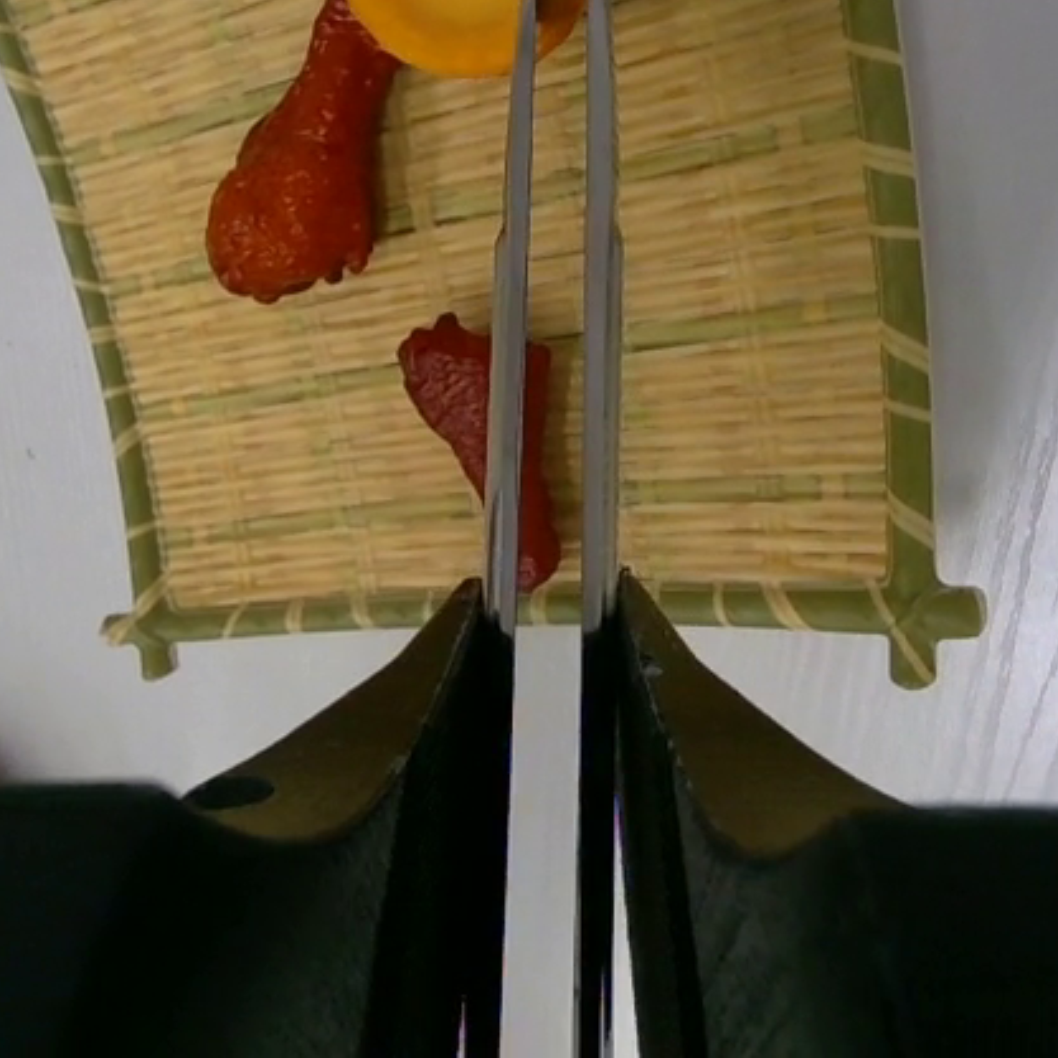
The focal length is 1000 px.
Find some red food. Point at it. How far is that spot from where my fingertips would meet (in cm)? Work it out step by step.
Where the fingertips would meet: pixel (548, 592), depth ≈ 14.9 cm
Red food: pixel (295, 209), depth ≈ 20.8 cm
Ahead = object depth − fingertip depth = 20.8 − 14.9 = 5.9 cm
Right of the fingertips ≈ -5.4 cm
Down from the fingertips ≈ -7.2 cm
Distance = √(ahead² + right² + down²) = √(5.9² + (-5.4)² + (-7.2)²) = 10.8 cm
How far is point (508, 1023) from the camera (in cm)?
29.6
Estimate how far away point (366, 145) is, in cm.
21.4
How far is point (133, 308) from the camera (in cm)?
26.0
